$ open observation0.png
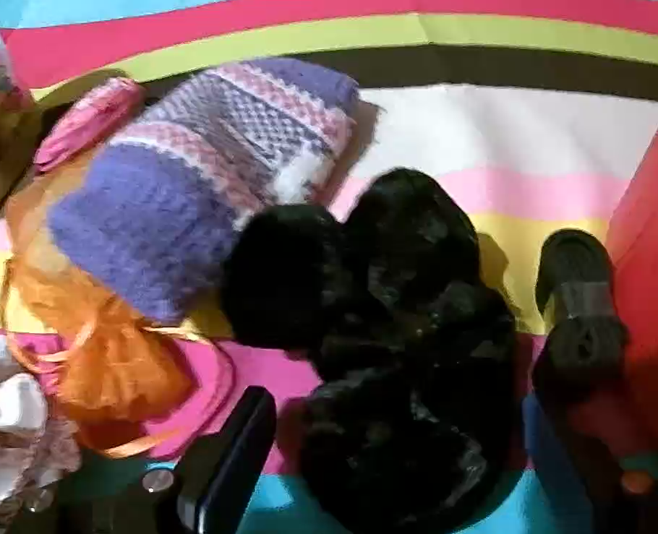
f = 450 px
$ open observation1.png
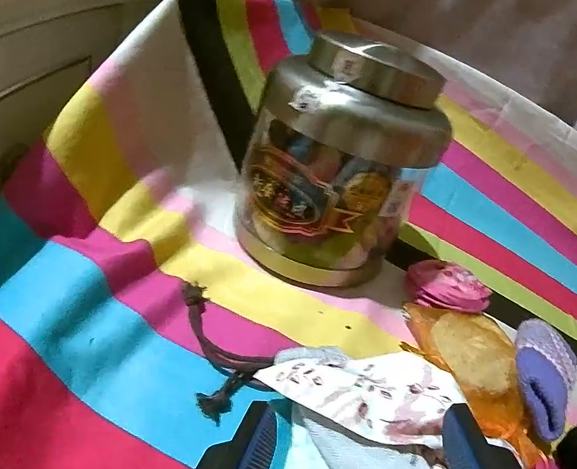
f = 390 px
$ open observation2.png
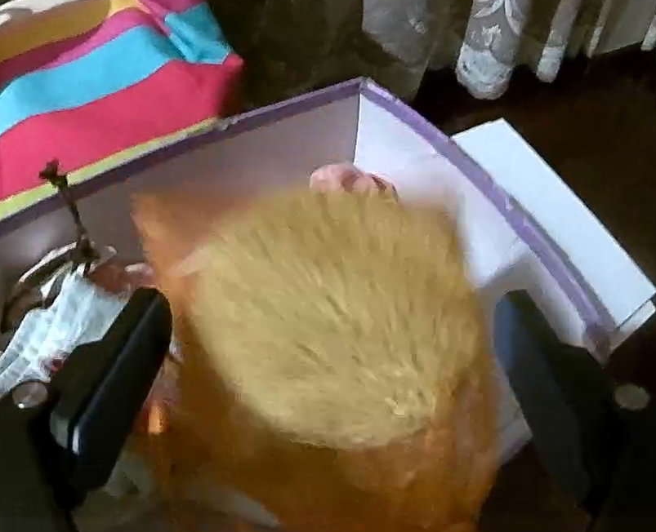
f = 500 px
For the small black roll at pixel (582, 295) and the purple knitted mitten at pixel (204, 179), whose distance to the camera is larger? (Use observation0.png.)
The purple knitted mitten.
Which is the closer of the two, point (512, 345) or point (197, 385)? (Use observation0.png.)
Point (512, 345).
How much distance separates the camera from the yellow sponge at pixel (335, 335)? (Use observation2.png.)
Somewhere near 10.7 centimeters.
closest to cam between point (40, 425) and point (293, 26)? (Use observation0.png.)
Point (40, 425) is in front.
